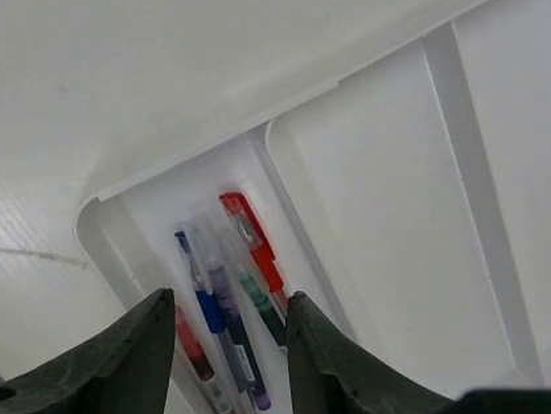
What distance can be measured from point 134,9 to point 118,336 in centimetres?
18.2

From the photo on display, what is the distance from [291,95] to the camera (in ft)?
0.79

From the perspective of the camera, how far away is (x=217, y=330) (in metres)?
0.29

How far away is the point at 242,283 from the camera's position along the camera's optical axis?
292mm

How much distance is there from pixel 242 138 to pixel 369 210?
86mm

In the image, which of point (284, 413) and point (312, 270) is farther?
point (284, 413)

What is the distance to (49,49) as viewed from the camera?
23.5 cm

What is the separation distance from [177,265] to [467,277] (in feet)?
0.60

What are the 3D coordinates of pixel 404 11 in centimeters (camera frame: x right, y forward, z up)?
(6.5, 27.1, 9.9)

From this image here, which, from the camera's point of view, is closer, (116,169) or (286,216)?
(116,169)

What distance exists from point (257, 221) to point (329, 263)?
0.178ft

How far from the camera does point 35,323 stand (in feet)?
0.91

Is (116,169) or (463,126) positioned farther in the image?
(463,126)

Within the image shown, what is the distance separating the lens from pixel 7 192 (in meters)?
0.25

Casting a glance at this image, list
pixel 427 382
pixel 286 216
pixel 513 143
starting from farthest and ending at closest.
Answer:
1. pixel 427 382
2. pixel 513 143
3. pixel 286 216

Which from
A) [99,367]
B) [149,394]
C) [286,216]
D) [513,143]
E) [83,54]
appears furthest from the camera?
[513,143]

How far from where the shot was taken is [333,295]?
309 millimetres

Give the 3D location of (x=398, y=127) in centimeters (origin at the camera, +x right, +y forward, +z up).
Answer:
(6.6, 28.8, 4.3)

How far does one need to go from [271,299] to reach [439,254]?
0.11 m

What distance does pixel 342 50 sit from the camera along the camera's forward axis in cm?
26.8

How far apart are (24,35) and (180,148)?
8.7 cm

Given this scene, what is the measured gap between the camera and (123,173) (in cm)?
23.5

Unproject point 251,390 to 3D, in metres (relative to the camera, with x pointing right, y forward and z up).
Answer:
(-0.015, 0.317, -0.114)
